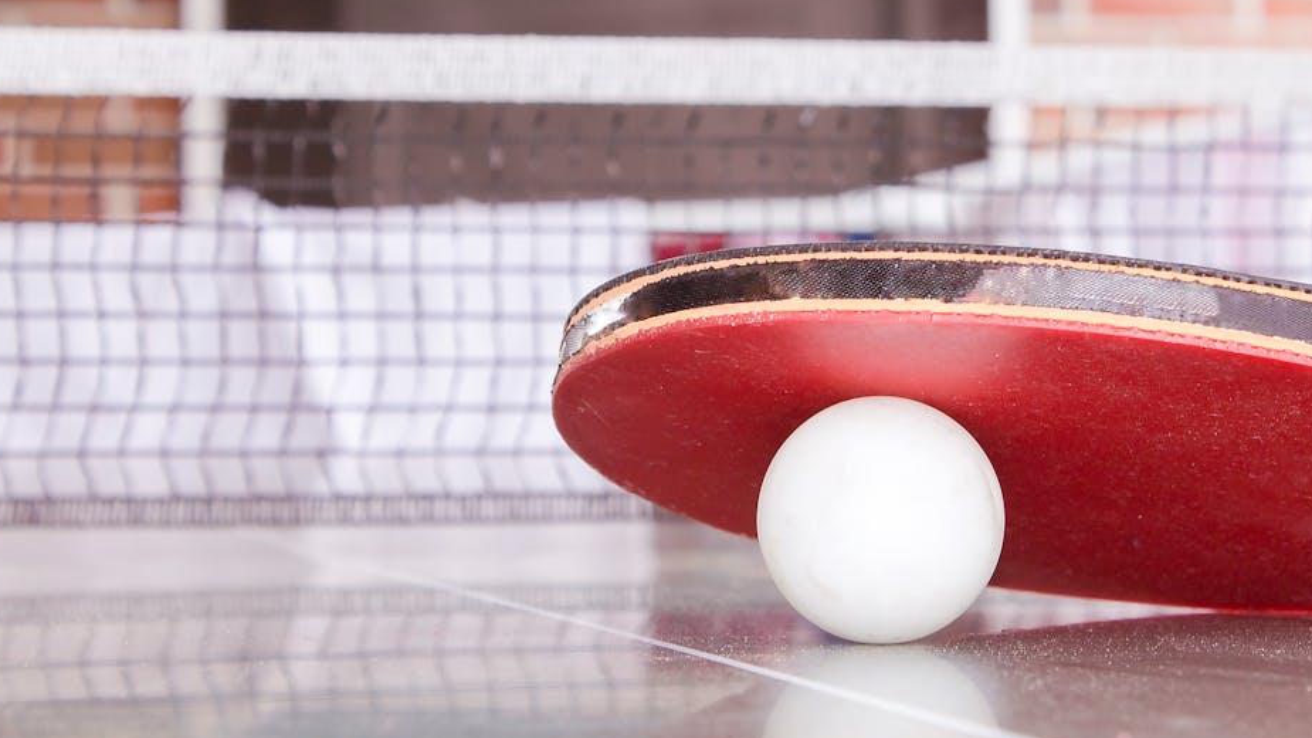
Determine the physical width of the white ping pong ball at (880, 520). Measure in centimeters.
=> About 4.0 centimetres.
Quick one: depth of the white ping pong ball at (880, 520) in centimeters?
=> About 33.9 centimetres.
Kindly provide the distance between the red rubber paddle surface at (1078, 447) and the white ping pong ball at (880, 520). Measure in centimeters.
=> About 3.7 centimetres.
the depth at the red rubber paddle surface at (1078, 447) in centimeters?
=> About 35.1 centimetres.
